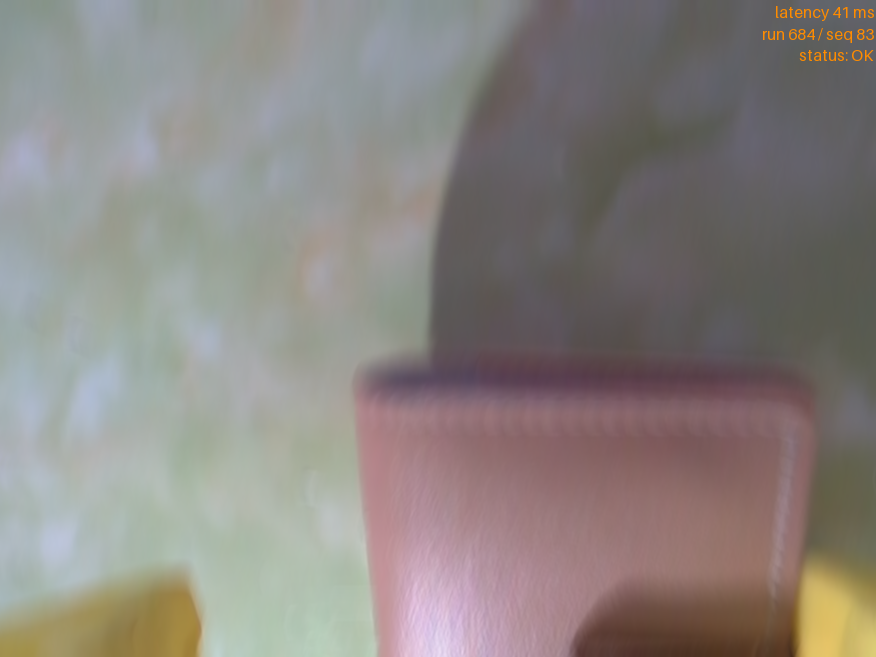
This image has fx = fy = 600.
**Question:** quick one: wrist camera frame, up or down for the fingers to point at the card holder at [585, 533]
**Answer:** It has to go up to point at the card holder at [585, 533].

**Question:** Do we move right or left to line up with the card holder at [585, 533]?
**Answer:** Right for the card holder at [585, 533].

